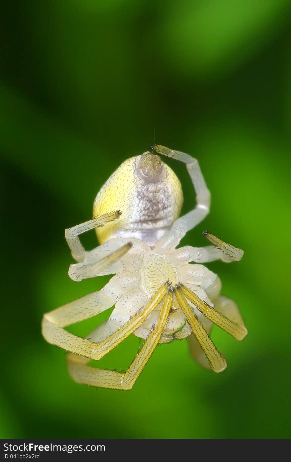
the spider near column 145, row 274 maximum length: 1 cm
depth to the spider near column 145, row 274: 3 cm
